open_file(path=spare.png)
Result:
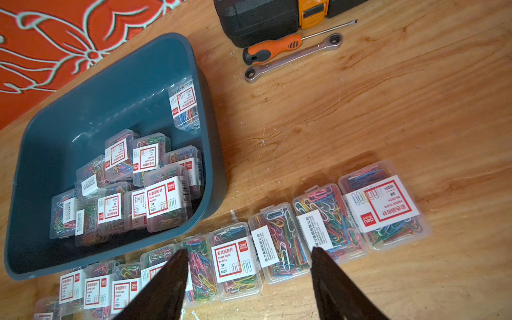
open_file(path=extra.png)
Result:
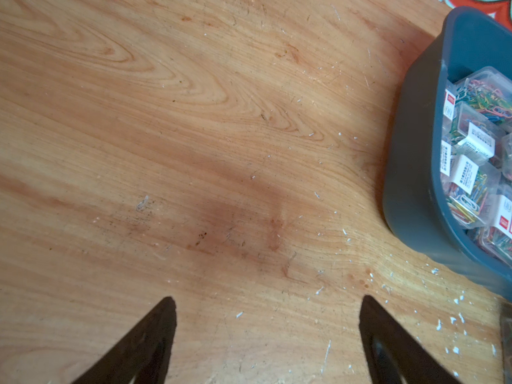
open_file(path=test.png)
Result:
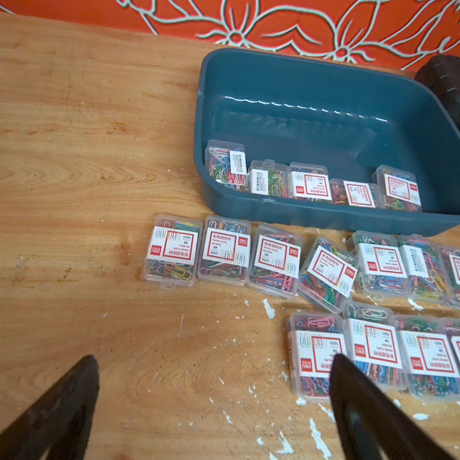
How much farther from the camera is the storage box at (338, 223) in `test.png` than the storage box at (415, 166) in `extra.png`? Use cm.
12.4 centimeters

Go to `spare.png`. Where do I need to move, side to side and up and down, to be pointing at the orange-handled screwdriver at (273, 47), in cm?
right by 2.9 centimeters and up by 10.4 centimeters

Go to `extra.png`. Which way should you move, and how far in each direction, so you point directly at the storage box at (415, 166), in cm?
right by 11.3 centimeters and up by 2.5 centimeters

